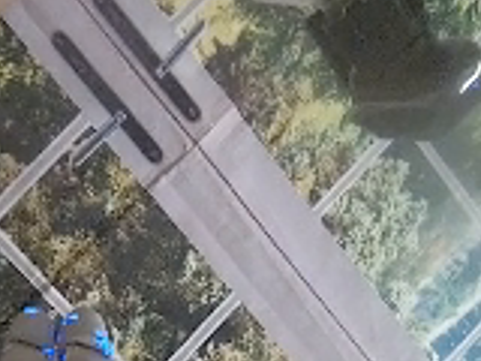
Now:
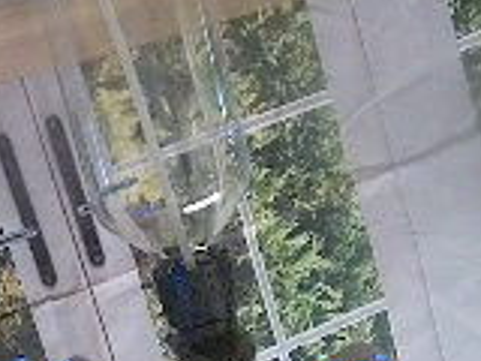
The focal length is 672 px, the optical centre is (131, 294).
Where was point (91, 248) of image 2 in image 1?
[182, 104]
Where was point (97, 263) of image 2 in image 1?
[194, 117]
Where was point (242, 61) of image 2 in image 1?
out of view
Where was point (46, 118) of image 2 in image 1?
out of view
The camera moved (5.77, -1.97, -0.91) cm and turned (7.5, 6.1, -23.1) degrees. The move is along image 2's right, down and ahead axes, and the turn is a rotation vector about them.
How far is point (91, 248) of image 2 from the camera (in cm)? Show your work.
Same point in image 1: (182, 104)
Lens distortion: small, but non-square pixels can throw off triangulation
Estimated depth ≈ 58.7 cm
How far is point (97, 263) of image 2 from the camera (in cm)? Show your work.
Same point in image 1: (194, 117)
Lens distortion: small, but non-square pixels can throw off triangulation
Estimated depth ≈ 59.0 cm
